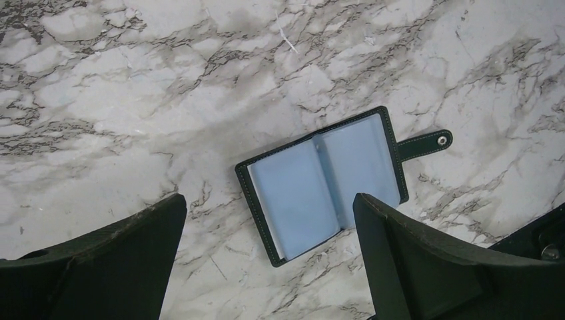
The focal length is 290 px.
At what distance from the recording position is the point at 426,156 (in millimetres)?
304

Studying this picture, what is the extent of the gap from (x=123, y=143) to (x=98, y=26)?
9.0cm

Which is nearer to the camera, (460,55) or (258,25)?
(258,25)

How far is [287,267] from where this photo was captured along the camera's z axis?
0.936 ft

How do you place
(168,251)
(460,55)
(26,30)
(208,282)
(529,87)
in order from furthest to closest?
(529,87)
(460,55)
(208,282)
(26,30)
(168,251)

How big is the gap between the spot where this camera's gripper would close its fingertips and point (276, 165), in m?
0.100

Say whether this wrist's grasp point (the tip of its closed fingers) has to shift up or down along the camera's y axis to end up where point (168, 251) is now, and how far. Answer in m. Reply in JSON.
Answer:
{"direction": "down", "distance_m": 0.019}

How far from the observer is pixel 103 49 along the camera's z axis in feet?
0.717

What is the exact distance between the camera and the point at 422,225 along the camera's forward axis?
0.330 feet

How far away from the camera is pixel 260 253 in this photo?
275 millimetres

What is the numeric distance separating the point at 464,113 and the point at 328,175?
0.170 metres

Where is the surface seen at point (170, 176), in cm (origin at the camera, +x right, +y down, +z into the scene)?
(-9.7, 1.1, 24.5)

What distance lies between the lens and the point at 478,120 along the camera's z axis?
0.313m

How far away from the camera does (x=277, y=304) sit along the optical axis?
28.9 cm

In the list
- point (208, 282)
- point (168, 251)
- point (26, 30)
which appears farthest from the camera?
point (208, 282)

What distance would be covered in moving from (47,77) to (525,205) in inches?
19.85

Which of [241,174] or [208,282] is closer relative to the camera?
[241,174]

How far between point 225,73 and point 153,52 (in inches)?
2.27

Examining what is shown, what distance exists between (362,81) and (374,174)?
0.089 m

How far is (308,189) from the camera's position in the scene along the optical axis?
26.1 centimetres

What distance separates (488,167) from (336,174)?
197mm

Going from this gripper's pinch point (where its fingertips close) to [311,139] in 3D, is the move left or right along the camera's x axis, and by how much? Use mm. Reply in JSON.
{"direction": "right", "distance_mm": 31}

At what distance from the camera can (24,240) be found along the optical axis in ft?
0.740

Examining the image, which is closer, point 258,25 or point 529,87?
point 258,25

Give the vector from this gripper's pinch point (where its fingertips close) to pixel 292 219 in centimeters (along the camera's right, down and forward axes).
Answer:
(1.3, 3.1, 10.9)

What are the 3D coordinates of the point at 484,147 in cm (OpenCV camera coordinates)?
(22.3, -1.8, 32.1)

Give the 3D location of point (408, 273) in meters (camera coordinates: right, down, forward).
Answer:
(0.038, 0.034, 0.089)
